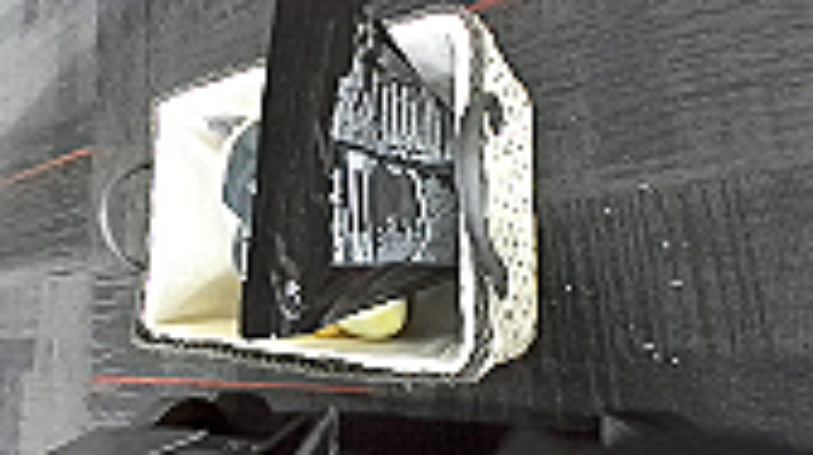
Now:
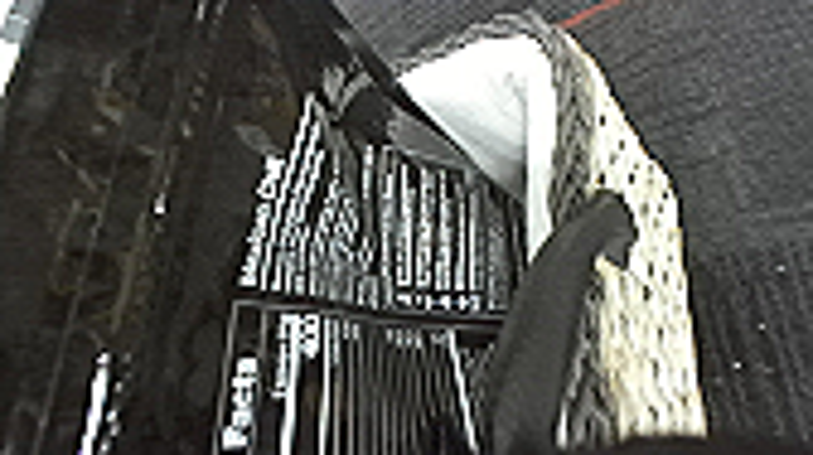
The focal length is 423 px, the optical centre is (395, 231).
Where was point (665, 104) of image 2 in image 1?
[545, 77]
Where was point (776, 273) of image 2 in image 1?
[604, 216]
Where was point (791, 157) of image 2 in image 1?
[624, 128]
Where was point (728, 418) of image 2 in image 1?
[556, 332]
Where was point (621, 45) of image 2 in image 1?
[520, 26]
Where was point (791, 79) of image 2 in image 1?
[631, 69]
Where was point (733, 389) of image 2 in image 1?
[562, 309]
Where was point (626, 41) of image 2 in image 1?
[524, 22]
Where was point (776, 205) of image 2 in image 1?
[610, 164]
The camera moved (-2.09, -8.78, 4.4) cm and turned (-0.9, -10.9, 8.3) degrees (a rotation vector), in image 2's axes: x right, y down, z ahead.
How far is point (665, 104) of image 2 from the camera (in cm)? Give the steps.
Match in image 1: (545, 77)
Lens distortion: small
Corrected for the turn = (545, 77) rotated by (0.9, 10.9, -8.3) degrees = (617, 27)
Shift in y = 27 - 104 = -77 px
Pixels from centre = 27 - 231 = -204 px
Depth = (focal length * move down - pixels from centre * move ahead) / shift = (423 * (-8.78) - (-204) * 4.4) / (-77) = (-3713.94 - (-897.6)) / (-77) = -2816.34 / (-77) = 36.6 cm
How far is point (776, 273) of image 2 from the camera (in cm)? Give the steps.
Match in image 1: (604, 216)
Lens distortion: small
Corrected for the turn = (604, 216) rotated by (0.9, 10.9, -8.3) degrees = (710, 167)
Shift in y = 167 - 273 = -106 px
Pixels from centre = 167 - 231 = -64 px
Depth = (focal length * move down - pixels from centre * move ahead) / shift = (423 * (-8.78) - (-64) * 4.4) / (-106) = (-3713.94 - (-281.6)) / (-106) = -3432.34 / (-106) = 32.4 cm
